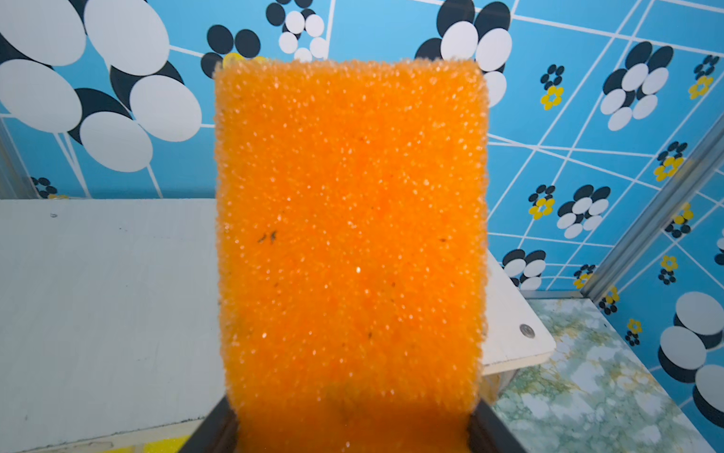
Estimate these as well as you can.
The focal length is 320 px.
The camera's distance to the spot at pixel column 77, row 350 comes out to 0.195 metres.
The depth at the spot at pixel column 306, row 231 is 0.078 metres.
The depth at the spot at pixel column 664, row 51 is 0.523 metres.
The distance separating the spot at pixel column 77, row 350 and the spot at pixel column 415, row 324 is roughly 0.226 metres.
From the lens, the spot at pixel column 357, row 256 is about 0.079 metres away.
For the spot at pixel column 374, row 220 versus the spot at pixel column 145, row 74, the deeper object is the spot at pixel column 145, row 74.
The Euclidean distance from the spot at pixel column 306, row 231 to the spot at pixel column 374, row 220 measures 0.017 metres.
A straight line from the spot at pixel column 664, row 51 to the spot at pixel column 357, row 256 would be 0.718 metres long.
